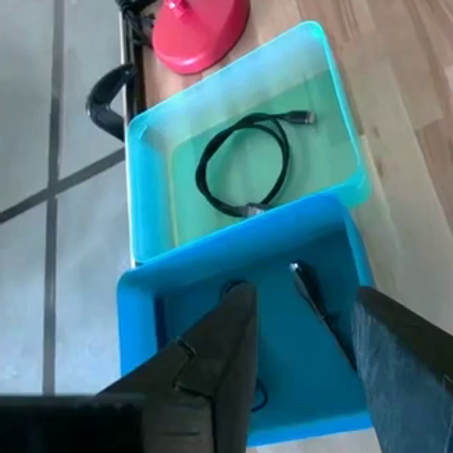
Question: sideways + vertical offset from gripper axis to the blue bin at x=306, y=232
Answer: 0.022 m right, 0.091 m down

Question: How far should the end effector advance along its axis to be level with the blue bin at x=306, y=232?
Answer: 0.313 m

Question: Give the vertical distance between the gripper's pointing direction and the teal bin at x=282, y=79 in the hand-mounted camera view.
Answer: 0.047 m up

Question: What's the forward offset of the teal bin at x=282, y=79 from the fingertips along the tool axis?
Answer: 0.441 m

